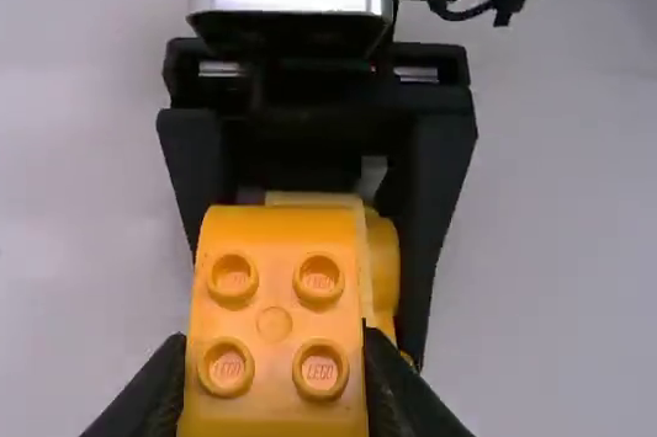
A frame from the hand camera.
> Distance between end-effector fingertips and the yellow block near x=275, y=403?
Approximately 1.4 cm.
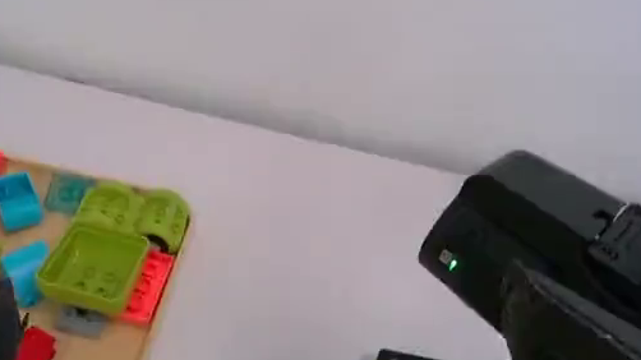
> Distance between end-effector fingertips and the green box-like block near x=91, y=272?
Approximately 32.5 cm.
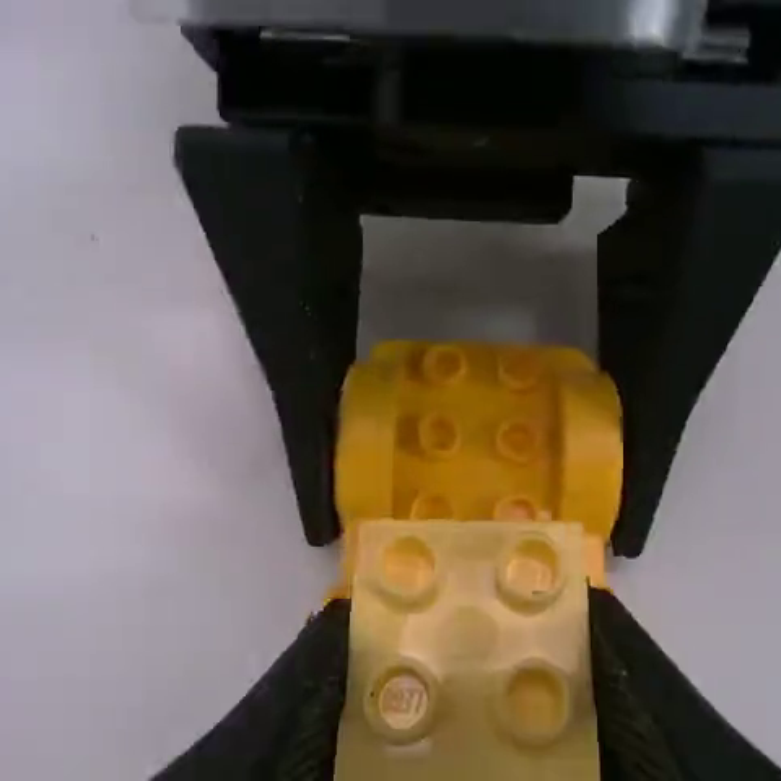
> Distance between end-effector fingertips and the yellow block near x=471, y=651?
Approximately 1.4 cm.
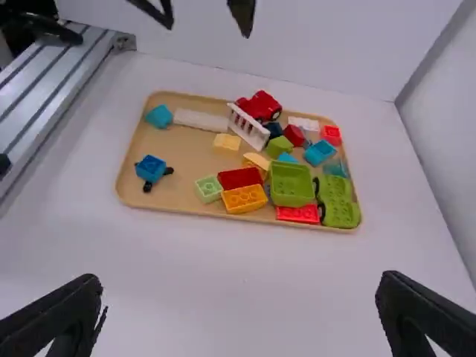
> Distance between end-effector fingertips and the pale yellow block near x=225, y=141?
Approximately 41.4 cm.
